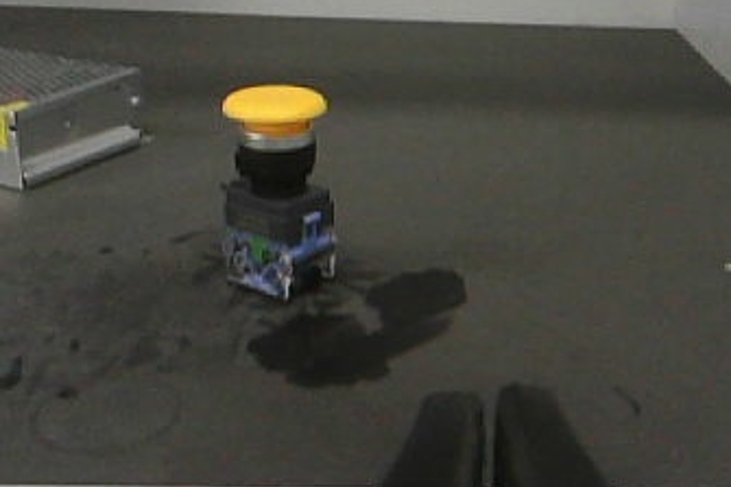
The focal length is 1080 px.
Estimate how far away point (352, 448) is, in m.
0.327
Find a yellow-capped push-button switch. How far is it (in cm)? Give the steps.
Position in the image: (278, 112)
Opposite edges: (223, 111), (324, 111)
Span in the image = 324 - 223 = 101 px
True span ≈ 3.7 cm
Depth = focal length * true span / span in the image = 1080 * 3.7 / 101 = 39.6 cm
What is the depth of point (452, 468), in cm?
9.7
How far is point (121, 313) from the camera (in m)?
0.406
